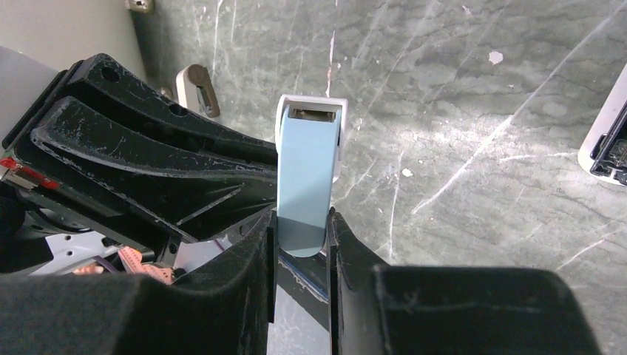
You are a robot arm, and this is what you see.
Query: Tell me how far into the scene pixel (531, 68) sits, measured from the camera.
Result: 16.1cm.
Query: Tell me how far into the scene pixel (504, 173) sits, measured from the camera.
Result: 18.8cm.
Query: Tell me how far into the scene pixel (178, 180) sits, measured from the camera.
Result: 16.8cm.
